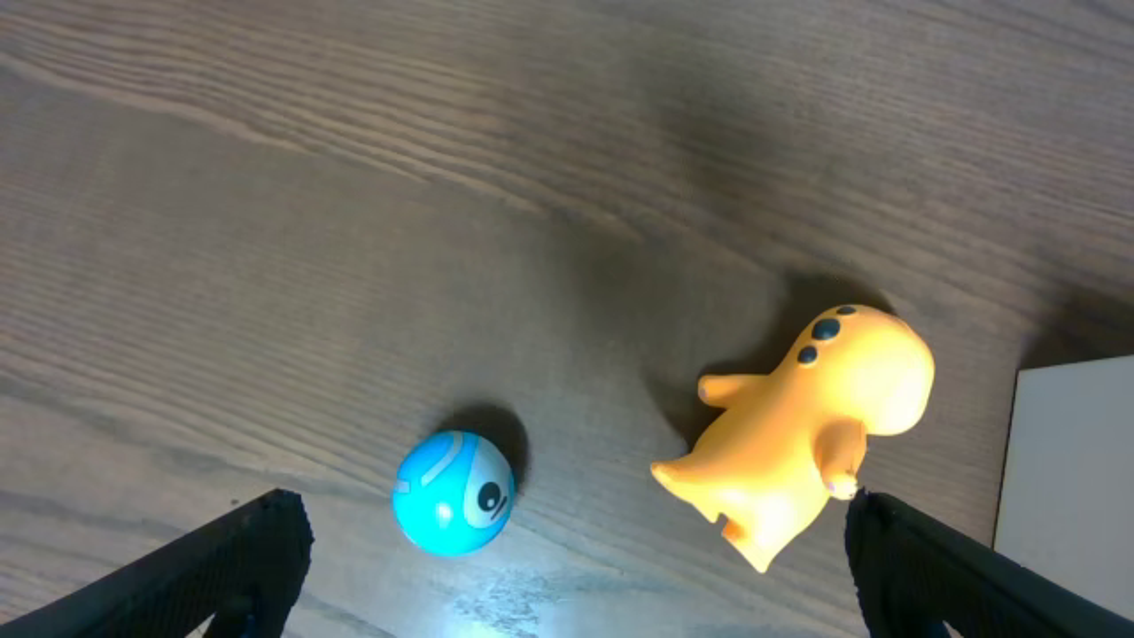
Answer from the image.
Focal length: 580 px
Question: Which side of the blue ball, left or right in the camera view, faces away from the yellow dinosaur toy?
A. right
B. left
Answer: B. left

Question: Which of the blue ball or the yellow dinosaur toy could be slid left, as the camera sees it, without getting any closer to the other?
A. the yellow dinosaur toy
B. the blue ball
Answer: B. the blue ball

